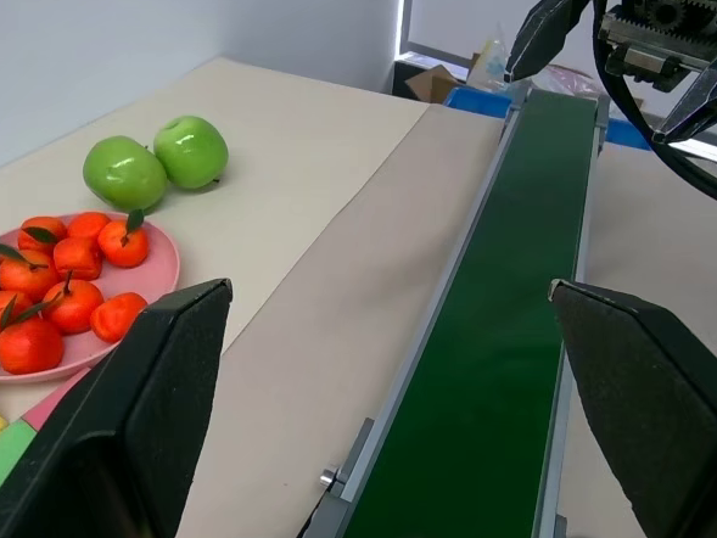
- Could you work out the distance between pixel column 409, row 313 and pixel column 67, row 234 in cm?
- 30.2 centimetres.
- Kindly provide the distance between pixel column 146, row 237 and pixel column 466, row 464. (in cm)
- 32.5 centimetres.
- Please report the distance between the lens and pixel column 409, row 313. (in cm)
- 39.8 centimetres.
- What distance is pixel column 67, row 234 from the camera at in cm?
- 40.7 centimetres.
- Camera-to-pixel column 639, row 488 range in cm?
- 7.4 centimetres.
